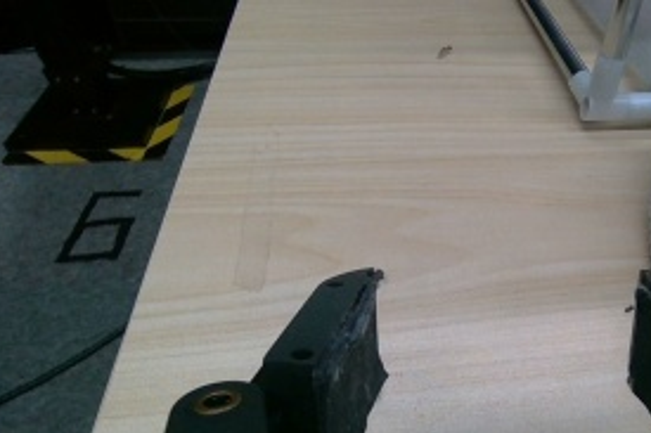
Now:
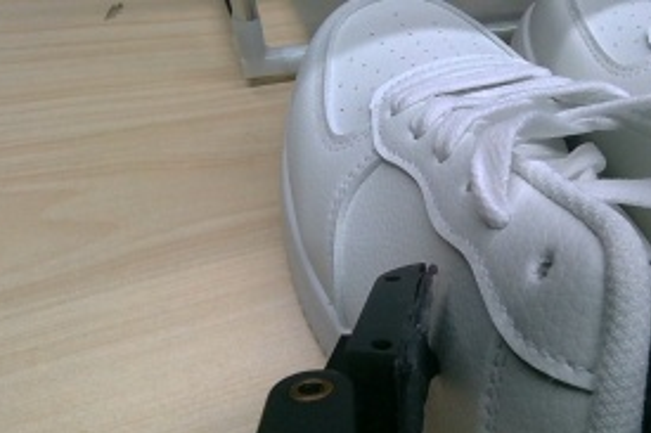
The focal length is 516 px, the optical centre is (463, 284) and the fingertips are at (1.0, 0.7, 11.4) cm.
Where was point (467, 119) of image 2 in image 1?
out of view
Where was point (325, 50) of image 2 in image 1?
out of view
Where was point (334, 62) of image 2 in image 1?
out of view
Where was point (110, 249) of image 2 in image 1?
[466, 277]
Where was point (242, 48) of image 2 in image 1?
[595, 88]
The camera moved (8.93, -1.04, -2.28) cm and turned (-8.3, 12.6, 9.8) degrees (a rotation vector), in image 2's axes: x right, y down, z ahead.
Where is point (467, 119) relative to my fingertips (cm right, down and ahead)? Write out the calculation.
Match in image 1: out of view, so can't triangulate
Depth by eye ≈ 12.0 cm
Right of the camera = (x - centre x) · depth / focal length = (467 - 463) · 12.0 / 516 = 0.1 cm
Down from the camera = (y - centre y) · depth / focal length = (119 - 284) · 12.0 / 516 = -3.8 cm
Offset = (right, down, depth) - fingertips = (0.1, -3.8, 12.0) - (1.0, 0.7, 11.4) = (-0.9, -4.5, 0.6) cm
Between the fingers? no
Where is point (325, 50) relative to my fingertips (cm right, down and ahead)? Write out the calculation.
Match in image 1: out of view, so can't triangulate
Depth by eye ≈ 17.3 cm
Right of the camera = (x - centre x) · depth / focal length = (325 - 463) · 17.3 / 516 = -4.6 cm
Down from the camera = (y - centre y) · depth / focal length = (50 - 284) · 17.3 / 516 = -7.8 cm
Offset = (right, down, depth) - fingertips = (-4.6, -7.8, 17.3) - (1.0, 0.7, 11.4) = (-5.6, -8.5, 5.9) cm
Between the fingers? no
